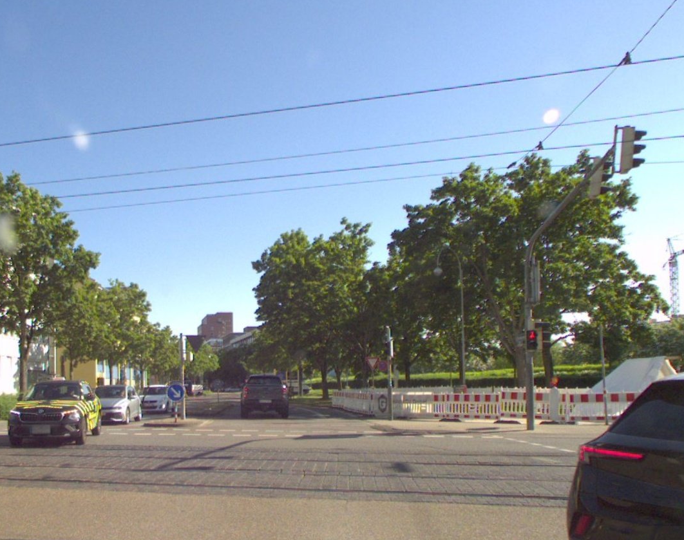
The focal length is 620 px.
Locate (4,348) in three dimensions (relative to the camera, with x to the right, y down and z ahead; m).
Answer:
(-26.59, 5.70, 44.53)

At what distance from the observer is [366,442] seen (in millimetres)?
14453

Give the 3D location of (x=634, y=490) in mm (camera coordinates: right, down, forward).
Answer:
(1550, 1225, 3870)

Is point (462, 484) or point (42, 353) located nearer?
point (462, 484)

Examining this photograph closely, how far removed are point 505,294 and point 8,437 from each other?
2854 centimetres

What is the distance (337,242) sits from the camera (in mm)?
44901

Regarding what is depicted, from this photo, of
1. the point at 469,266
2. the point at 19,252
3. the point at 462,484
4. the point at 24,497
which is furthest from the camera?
the point at 469,266

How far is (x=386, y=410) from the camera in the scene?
27.2m

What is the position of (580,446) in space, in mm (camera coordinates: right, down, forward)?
(1347, 1054, 4094)

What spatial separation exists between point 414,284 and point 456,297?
2279 millimetres

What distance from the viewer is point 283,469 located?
9.35 m

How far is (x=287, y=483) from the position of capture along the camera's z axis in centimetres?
816

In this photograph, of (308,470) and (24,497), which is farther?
(308,470)

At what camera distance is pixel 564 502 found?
4033mm

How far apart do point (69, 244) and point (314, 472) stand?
2821 centimetres

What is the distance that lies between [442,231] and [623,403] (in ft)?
105

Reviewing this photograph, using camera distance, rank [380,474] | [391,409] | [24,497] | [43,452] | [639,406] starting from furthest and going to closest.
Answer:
[391,409]
[43,452]
[380,474]
[24,497]
[639,406]

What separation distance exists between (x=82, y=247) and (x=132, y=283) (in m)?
22.3

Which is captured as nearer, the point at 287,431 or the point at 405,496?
the point at 405,496

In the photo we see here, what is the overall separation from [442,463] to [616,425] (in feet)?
23.1

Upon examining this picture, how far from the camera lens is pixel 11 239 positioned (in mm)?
28812

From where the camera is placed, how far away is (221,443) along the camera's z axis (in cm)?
1359

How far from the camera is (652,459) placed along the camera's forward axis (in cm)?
378
